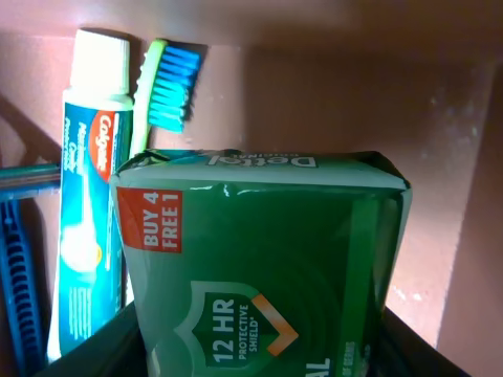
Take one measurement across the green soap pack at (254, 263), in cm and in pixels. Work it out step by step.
True size ≈ 4.9 cm
Edges: (126, 263), (394, 263)
Apparent size = 394 - 126 = 268 px
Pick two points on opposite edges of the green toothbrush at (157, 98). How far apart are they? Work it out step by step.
True size ≈ 2.0 cm
Edges: (135, 93), (191, 107)
Apparent size = sqrt((191 - 135)^2 + (107 - 93)^2) = 58 px
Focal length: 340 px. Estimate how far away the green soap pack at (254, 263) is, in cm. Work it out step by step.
Distance = focal length * true size / apparent size = 340 * 4.9 / 268 = 6.2 cm
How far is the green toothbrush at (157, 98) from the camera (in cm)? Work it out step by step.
Distance = focal length * true size / apparent size = 340 * 2.0 / 58 = 11.7 cm
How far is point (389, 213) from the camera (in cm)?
5.8
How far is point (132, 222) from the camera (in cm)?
6.0
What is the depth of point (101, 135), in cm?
11.4
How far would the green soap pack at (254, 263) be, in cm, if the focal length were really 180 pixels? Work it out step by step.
Distance = focal length * true size / apparent size = 180 * 4.9 / 268 = 3.3 cm
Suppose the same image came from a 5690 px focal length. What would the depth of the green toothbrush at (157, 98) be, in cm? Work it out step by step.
Distance = focal length * true size / apparent size = 5690 * 2.0 / 58 = 196.2 cm
